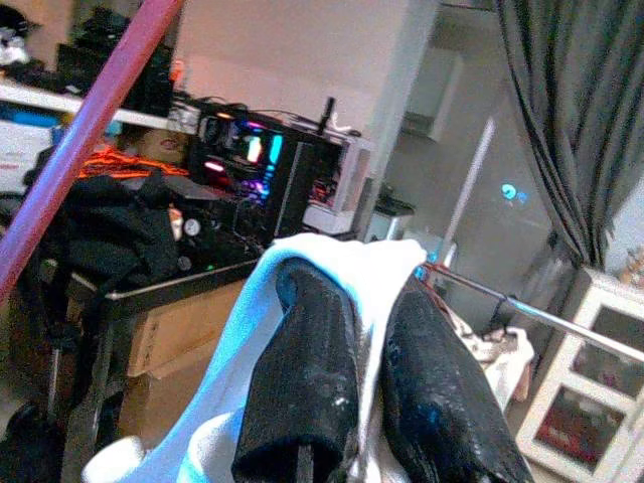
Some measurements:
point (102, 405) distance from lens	92.6 centimetres
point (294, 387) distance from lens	5.9 centimetres
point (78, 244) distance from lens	88.9 centimetres
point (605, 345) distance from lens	72.8 centimetres
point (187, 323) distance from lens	111.4 centimetres
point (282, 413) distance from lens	5.8 centimetres
